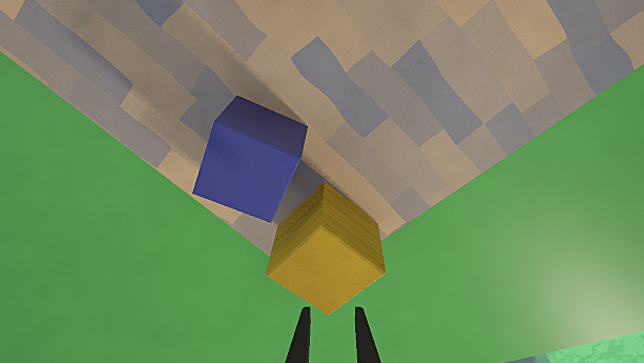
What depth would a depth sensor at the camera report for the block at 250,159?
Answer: 0.14 meters
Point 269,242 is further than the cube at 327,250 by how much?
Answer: 0.05 meters
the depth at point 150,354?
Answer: 0.27 meters
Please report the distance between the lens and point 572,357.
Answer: 1.62 meters
